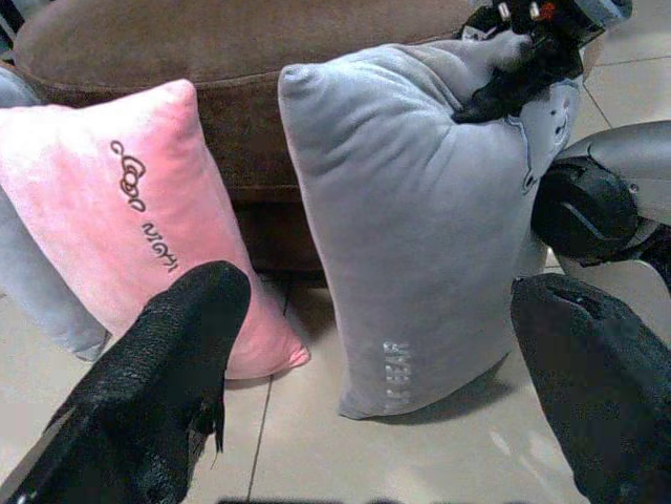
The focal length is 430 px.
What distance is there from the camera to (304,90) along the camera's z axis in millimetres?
271

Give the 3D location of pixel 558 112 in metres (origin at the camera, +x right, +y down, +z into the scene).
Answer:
(0.152, -0.097, 0.297)

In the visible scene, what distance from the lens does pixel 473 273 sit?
0.33 meters

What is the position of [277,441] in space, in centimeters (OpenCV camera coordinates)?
(-7.9, 23.7, 53.4)

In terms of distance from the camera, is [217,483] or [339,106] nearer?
[339,106]

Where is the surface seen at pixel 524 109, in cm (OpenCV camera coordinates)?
(12.6, -9.7, 29.2)

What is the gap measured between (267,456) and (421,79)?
18.09 inches

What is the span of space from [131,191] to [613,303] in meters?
0.38

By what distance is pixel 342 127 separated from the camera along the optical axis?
0.28m

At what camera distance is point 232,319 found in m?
0.09

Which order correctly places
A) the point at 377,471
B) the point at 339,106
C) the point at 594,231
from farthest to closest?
the point at 377,471
the point at 594,231
the point at 339,106

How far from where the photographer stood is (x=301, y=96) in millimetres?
271

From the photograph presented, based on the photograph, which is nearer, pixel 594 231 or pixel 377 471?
pixel 594 231

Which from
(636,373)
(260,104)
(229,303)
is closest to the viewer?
(636,373)

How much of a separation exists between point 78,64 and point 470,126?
1.336ft

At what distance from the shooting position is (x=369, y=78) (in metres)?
0.27

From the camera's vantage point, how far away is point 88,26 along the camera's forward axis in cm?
43.9

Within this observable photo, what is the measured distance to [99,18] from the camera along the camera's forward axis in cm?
43.5

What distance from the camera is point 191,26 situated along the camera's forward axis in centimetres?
39.2

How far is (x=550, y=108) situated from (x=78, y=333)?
0.67 metres

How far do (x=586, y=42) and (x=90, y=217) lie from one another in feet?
1.38

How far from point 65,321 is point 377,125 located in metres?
0.57

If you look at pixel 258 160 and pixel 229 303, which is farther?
pixel 258 160
